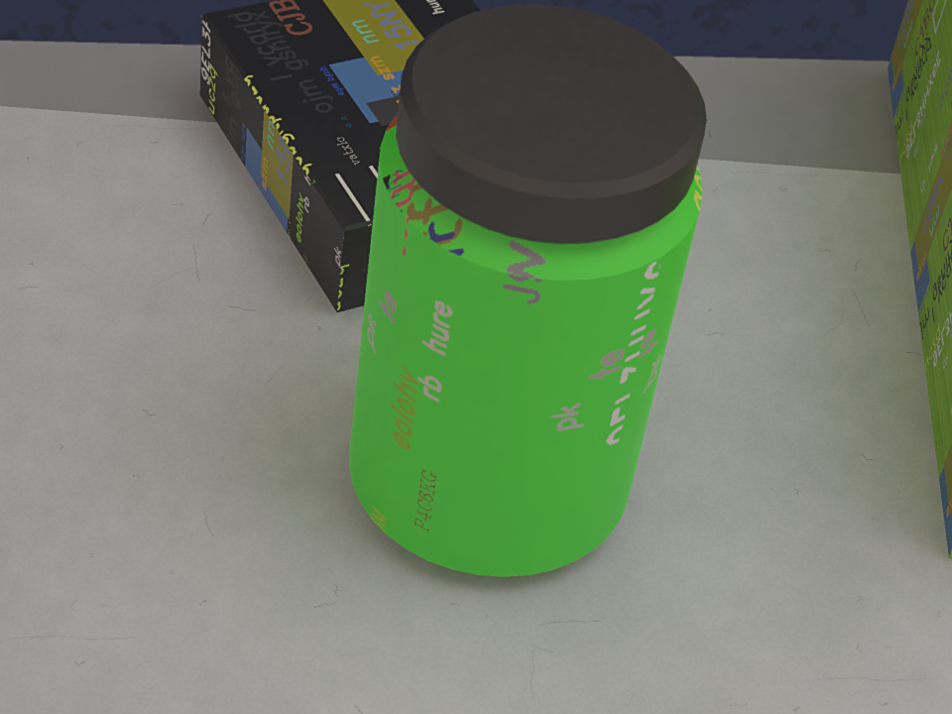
Hey, which is nearer the camera, point (869, 542) or the jar near (522, 285)?
The jar near (522, 285)
What's the camera depth reading for point (614, 310)? (Unit: millimeters)
400 mm
Based on this photo, what's the distance between point (614, 310) and the jar near (522, 285)? (Unit: millimeters)
21 mm
